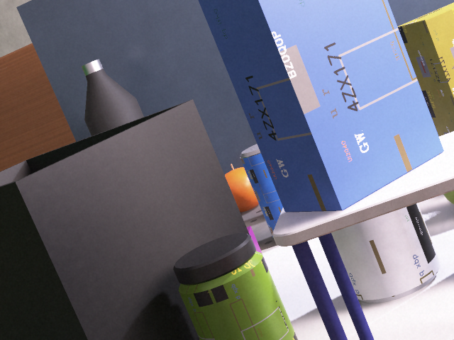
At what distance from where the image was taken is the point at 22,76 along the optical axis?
1735 mm

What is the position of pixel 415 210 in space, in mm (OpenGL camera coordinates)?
(160, -35, -684)

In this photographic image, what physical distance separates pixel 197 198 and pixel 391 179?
10.19 inches

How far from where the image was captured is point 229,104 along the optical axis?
132.5 centimetres

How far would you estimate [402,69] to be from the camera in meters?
0.500

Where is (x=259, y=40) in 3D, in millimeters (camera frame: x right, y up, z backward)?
(19, 76, -469)

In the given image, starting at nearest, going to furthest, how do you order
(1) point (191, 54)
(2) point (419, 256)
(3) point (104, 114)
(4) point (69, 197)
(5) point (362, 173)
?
(5) point (362, 173), (4) point (69, 197), (2) point (419, 256), (3) point (104, 114), (1) point (191, 54)

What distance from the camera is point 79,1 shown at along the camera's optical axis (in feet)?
4.386

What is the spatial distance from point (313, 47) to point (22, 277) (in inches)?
12.51

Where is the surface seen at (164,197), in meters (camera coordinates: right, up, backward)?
(-0.054, -0.024, -0.689)

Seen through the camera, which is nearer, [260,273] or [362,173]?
[362,173]

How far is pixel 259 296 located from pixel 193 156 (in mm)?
156

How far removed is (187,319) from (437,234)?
27.8 cm

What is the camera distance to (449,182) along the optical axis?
1.472ft

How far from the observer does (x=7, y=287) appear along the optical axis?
0.665 meters

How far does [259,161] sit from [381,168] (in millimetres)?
501

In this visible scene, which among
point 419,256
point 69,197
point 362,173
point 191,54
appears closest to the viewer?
point 362,173

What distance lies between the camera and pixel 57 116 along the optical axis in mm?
1739

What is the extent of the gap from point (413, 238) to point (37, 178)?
0.312 metres

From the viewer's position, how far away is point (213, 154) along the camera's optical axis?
738 millimetres

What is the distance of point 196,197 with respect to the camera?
715 millimetres

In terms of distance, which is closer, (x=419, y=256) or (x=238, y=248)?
(x=238, y=248)

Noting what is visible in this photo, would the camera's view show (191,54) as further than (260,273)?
Yes
